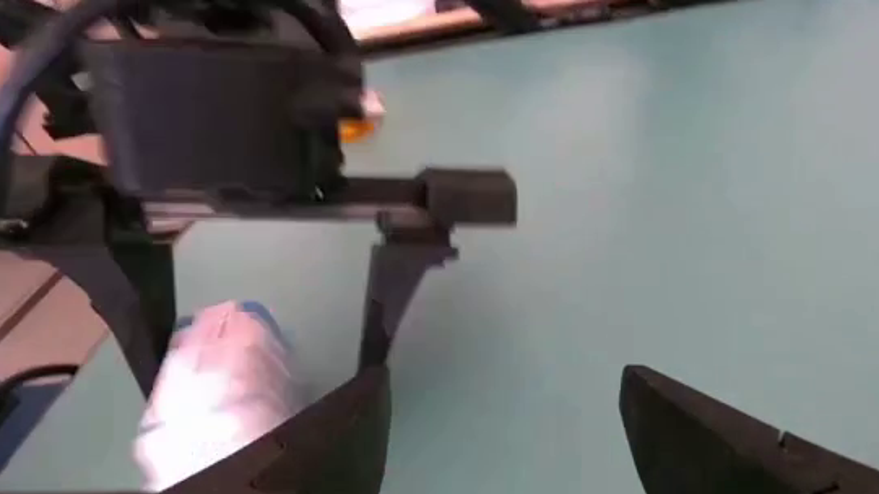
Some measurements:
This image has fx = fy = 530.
The horizontal and vertical correction to target the bottle at 225,390 is 8 cm left and 3 cm down.
Along the tool axis, the bottle at 225,390 sits beyond the tool tip by 5 cm.
